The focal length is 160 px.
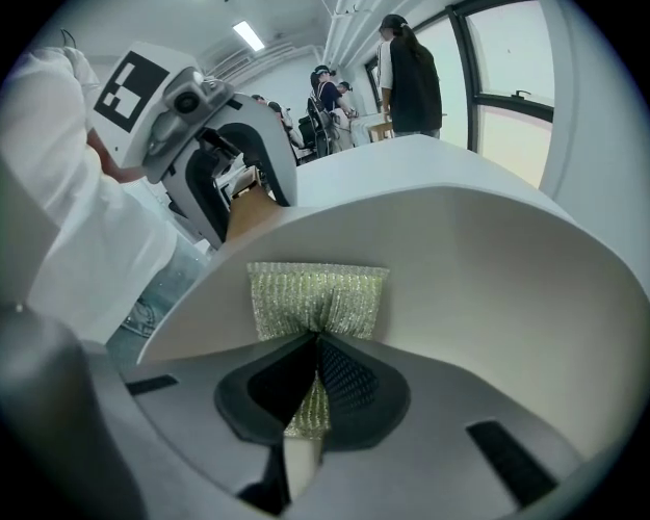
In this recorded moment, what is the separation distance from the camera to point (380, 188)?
0.948ft

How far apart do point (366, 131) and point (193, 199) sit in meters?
1.678

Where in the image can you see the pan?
(489, 266)

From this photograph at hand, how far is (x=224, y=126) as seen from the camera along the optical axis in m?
0.088

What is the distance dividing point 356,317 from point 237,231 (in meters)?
0.119

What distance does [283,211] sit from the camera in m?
0.116

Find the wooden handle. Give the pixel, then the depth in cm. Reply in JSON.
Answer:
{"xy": [251, 211], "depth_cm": 12.3}

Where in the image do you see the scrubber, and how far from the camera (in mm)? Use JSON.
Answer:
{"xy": [317, 297], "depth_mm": 120}

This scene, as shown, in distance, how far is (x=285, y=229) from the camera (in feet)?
0.363

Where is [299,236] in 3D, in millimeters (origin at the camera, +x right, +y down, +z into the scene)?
(-19, -17, 110)

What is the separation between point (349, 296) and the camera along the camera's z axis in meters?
0.120

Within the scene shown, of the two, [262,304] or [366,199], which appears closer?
[366,199]

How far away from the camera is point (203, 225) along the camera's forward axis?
112 millimetres

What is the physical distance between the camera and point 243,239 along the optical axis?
119mm

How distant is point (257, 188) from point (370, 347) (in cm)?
15.7

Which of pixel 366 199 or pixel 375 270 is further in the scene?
pixel 375 270

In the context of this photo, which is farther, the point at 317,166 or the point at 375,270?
the point at 317,166

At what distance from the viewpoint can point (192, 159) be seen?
9.2cm

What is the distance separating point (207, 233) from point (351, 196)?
0.885ft

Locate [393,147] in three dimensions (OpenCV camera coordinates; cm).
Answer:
(23.4, -38.0, 43.9)
